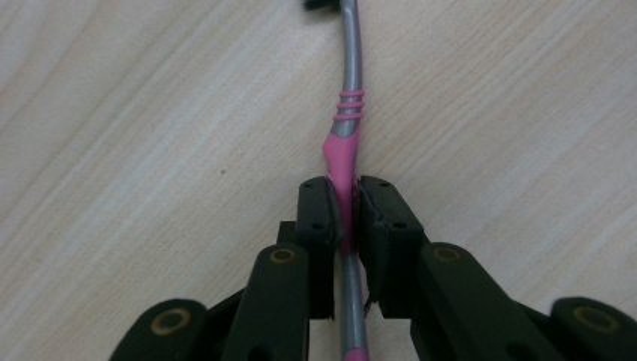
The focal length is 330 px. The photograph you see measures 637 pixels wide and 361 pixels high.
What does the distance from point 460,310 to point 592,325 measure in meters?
0.021

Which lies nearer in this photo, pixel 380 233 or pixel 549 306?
pixel 380 233

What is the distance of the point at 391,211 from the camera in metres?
0.075

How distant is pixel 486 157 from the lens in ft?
0.355

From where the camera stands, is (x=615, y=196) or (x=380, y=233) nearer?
(x=380, y=233)

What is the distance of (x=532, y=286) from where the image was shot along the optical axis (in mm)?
112

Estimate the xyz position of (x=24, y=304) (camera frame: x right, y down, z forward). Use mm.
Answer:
(-107, 45, 118)

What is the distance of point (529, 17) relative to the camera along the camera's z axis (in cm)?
10.3

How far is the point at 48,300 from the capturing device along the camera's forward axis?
117 millimetres

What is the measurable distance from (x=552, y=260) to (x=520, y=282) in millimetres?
13

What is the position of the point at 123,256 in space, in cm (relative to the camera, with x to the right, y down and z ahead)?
(-6.9, 2.7, 11.5)

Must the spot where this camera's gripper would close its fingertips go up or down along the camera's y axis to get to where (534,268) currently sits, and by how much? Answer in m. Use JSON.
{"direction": "down", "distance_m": 0.023}

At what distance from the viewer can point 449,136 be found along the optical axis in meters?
0.108

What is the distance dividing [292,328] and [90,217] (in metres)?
0.099

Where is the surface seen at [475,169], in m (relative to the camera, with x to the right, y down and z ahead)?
(0.052, -0.004, 0.109)

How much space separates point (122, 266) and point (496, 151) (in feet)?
0.444

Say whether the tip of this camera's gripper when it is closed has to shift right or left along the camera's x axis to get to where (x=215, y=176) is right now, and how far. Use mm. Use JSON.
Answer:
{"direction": "left", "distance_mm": 45}

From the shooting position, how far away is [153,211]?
0.371 feet

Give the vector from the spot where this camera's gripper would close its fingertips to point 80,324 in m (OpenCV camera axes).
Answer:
(-0.096, 0.045, 0.004)

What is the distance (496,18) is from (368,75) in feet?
0.145

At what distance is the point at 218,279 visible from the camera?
4.53 inches

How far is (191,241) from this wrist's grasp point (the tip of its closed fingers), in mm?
56

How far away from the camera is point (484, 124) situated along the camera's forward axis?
0.107 metres

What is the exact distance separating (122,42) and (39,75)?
31 millimetres
